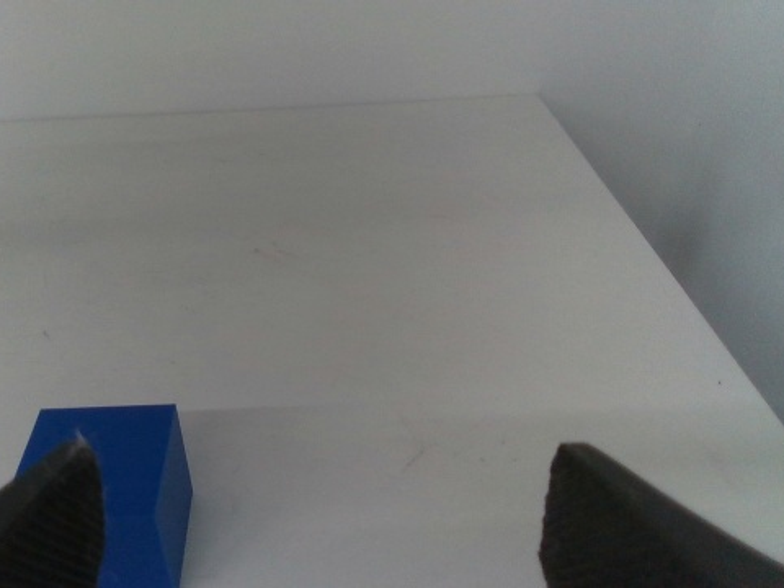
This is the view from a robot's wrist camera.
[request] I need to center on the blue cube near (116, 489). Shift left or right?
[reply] left
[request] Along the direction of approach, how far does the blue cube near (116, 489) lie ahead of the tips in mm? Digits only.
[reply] 111
